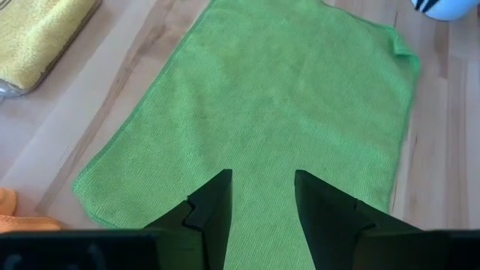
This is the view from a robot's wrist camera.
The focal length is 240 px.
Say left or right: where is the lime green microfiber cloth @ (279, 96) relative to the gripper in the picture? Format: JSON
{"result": "right"}
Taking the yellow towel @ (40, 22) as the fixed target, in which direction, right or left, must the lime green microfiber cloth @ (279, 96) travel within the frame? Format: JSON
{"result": "left"}
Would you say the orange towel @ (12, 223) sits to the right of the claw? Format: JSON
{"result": false}
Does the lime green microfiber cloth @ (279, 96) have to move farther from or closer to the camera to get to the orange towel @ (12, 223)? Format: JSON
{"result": "closer"}
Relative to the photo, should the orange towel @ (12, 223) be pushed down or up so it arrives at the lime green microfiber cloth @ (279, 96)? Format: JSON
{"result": "up"}
